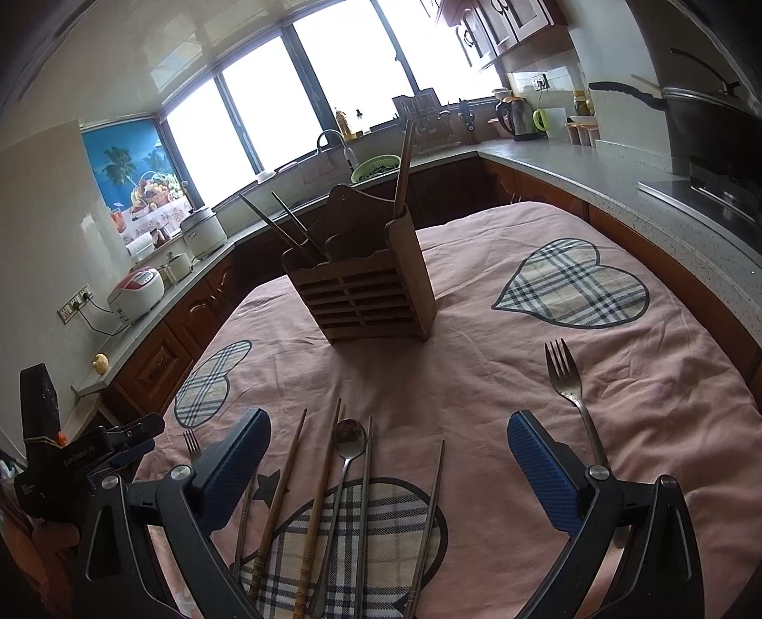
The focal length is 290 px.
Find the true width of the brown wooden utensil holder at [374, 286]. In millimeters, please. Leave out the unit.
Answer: 150
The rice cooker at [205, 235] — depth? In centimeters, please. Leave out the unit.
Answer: 147.1
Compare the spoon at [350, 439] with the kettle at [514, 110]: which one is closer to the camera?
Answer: spoon
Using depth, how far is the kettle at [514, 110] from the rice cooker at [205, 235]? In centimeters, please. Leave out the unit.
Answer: 193.2
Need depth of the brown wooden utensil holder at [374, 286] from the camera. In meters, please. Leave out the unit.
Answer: 0.295
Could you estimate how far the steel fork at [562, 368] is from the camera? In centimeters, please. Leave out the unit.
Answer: 21.8
